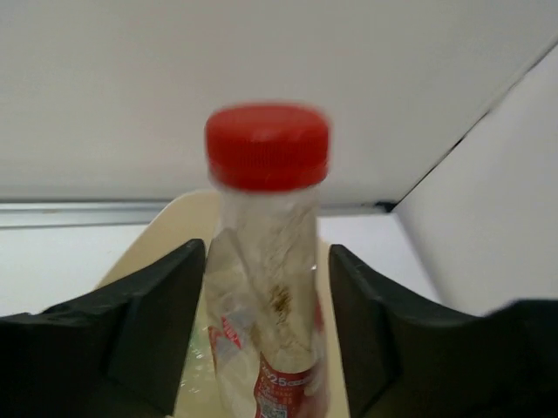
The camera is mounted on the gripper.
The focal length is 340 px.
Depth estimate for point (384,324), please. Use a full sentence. In this image, the depth of point (384,324) is roughly 70 mm.
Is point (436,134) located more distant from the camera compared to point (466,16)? Yes
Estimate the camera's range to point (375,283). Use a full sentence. Along the camera's viewing axis, point (375,283) is 96 mm out.
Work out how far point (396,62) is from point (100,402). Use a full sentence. The distance separating point (396,62) and point (100,402) is roughly 491 mm.
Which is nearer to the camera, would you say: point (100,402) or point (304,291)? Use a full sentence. Looking at point (100,402) and point (304,291), what sits nearer the lens is point (100,402).
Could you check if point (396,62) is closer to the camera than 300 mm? No
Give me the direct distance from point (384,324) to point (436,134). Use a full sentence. The Euclidean distance from point (384,324) to point (436,134) measures 615 mm.
